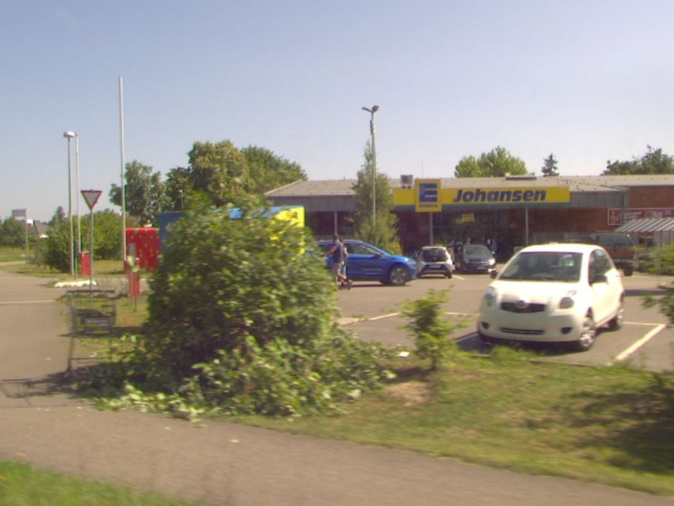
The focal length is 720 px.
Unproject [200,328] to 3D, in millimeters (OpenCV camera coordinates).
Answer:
(-1704, 913, 9068)

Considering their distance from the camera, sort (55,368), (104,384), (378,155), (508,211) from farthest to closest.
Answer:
1. (508,211)
2. (378,155)
3. (55,368)
4. (104,384)

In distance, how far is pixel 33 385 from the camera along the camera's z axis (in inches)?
350

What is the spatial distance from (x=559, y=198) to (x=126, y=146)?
33.7 m

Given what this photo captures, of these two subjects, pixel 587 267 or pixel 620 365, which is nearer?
pixel 620 365

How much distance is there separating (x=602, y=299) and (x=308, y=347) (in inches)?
206

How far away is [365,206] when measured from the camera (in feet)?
127

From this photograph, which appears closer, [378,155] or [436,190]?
[378,155]

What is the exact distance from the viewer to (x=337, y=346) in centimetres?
1102

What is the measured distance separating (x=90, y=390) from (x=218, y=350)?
154cm

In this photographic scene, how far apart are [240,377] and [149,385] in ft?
4.43

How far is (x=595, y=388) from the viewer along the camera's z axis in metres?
8.26

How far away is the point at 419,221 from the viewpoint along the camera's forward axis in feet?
177

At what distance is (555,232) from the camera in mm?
53197

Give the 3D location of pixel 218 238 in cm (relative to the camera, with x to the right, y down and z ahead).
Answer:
(-144, -17, 881)

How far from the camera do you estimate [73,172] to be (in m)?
32.4

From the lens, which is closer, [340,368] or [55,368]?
[340,368]

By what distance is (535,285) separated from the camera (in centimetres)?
1094

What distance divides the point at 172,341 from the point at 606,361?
598 cm

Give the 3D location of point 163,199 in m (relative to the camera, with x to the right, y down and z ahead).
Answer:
(-17.22, -5.08, 71.95)

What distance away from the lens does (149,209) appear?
71.1 m

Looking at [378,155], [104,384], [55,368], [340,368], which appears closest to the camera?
[104,384]

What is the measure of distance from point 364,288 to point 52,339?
44.1 ft
